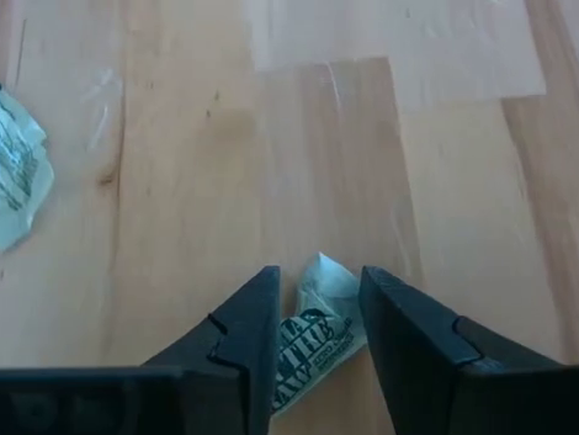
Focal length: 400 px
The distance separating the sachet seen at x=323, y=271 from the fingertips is 0.5 inches.
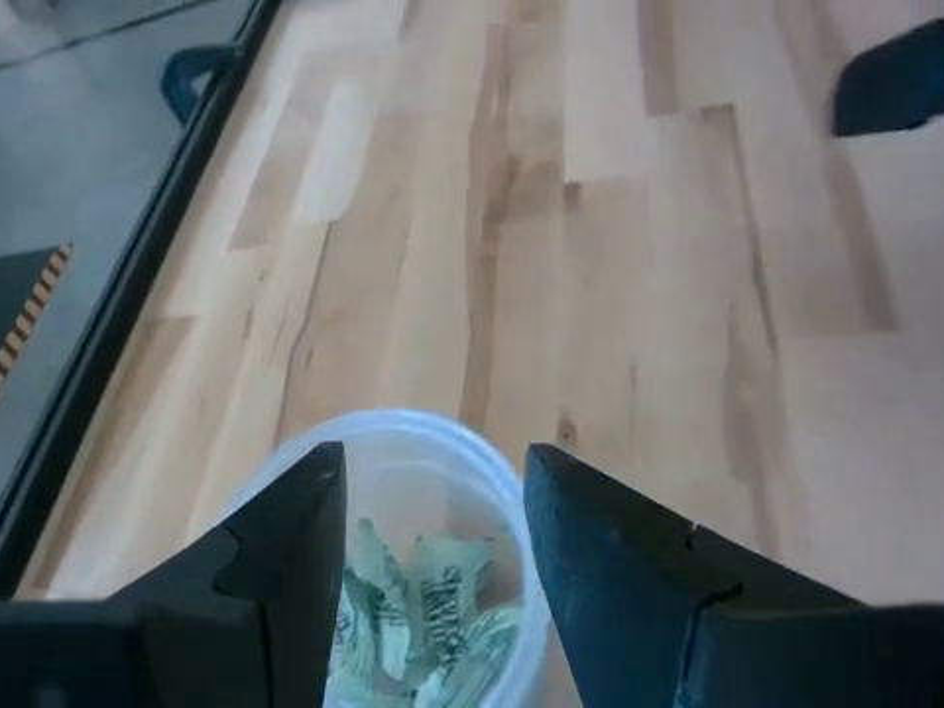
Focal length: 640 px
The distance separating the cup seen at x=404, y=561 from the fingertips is 6.4 inches.
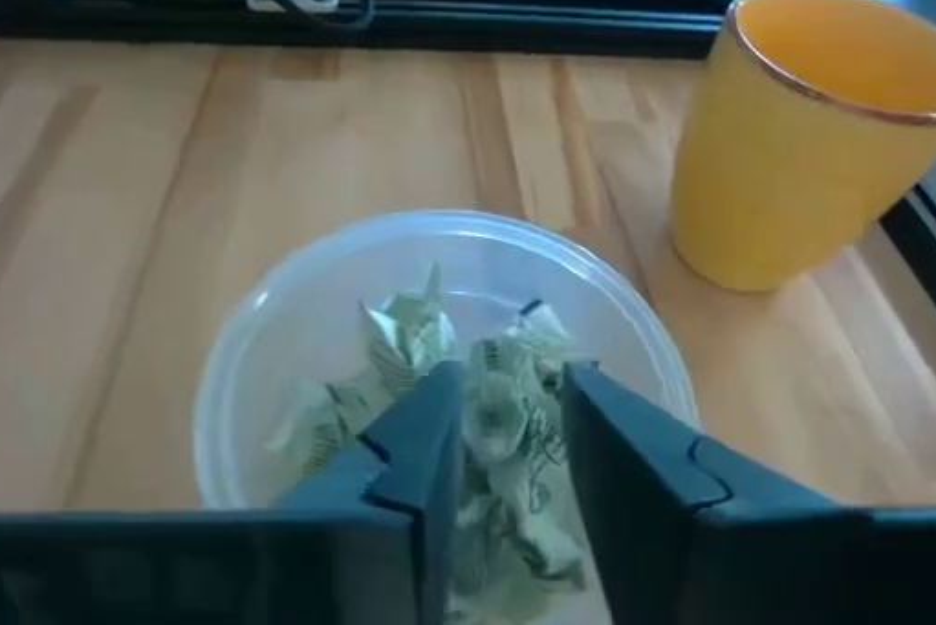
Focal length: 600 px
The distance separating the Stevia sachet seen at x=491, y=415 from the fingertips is 1.1 inches.
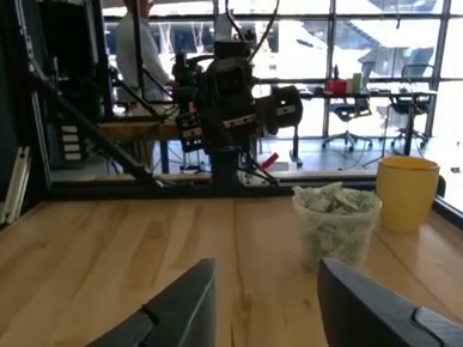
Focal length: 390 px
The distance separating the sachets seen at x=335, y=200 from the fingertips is 14.6 inches.
